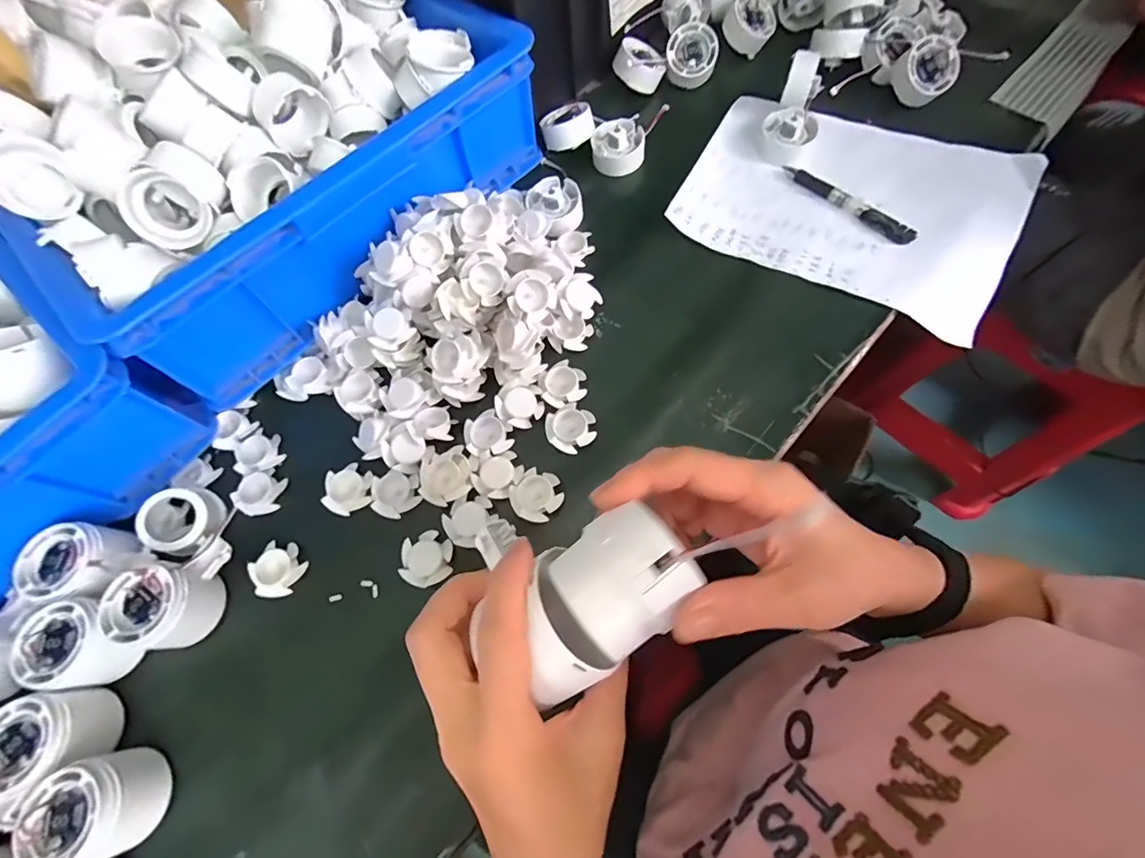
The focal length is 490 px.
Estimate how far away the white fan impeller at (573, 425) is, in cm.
40.7
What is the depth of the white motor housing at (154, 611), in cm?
36.2
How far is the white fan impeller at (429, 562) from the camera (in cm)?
38.3
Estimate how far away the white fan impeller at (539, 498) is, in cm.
38.7
